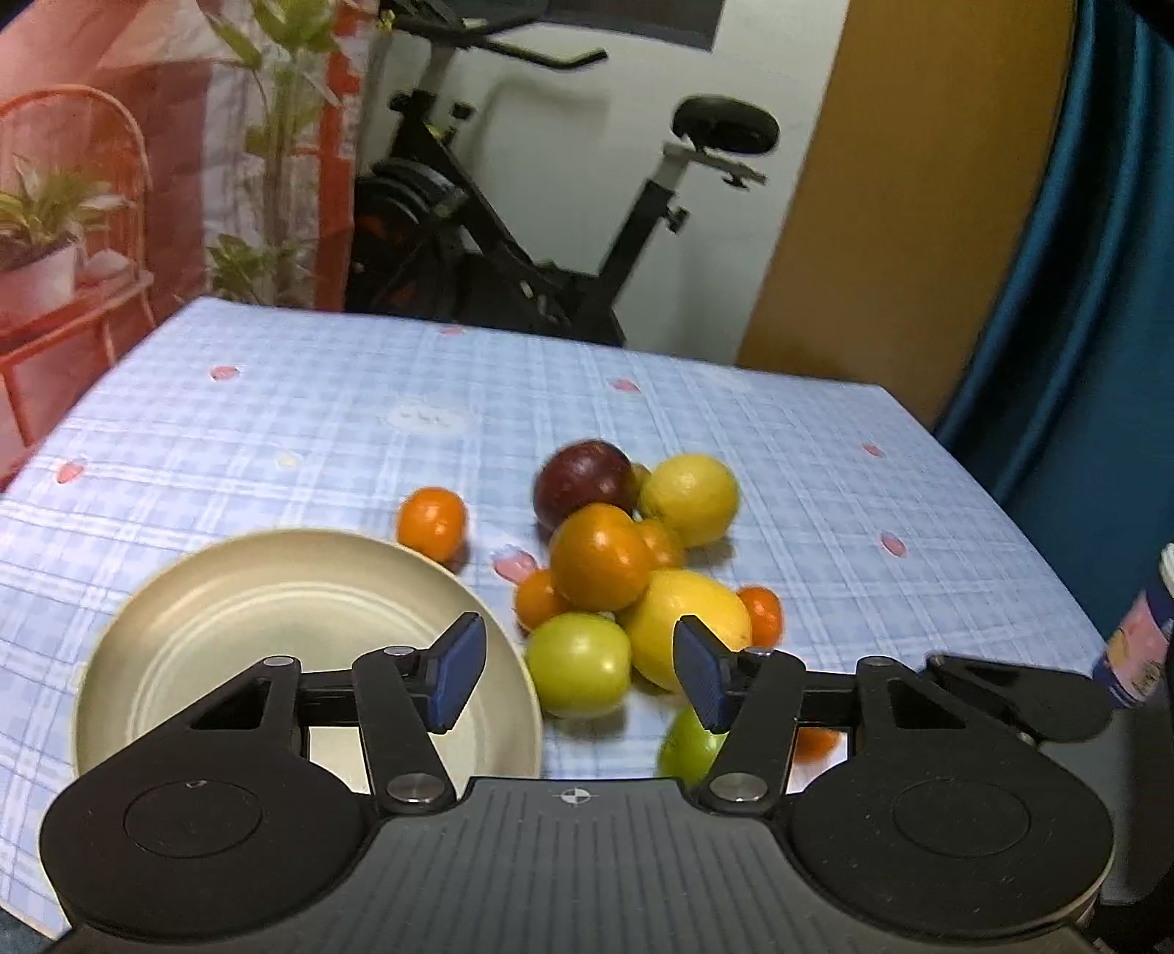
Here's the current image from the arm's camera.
How much jaw opening does the yellow-green apple require? (Unit: cm) Number only.
=> 4.2
What's the z-distance of the blue checked tablecloth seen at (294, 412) from the camera? (Unit: cm) Number only.
=> 35.5
distance the blue checked tablecloth and the yellow-green apple seen at (578, 665)
(Unit: cm) Number only.
=> 28.1
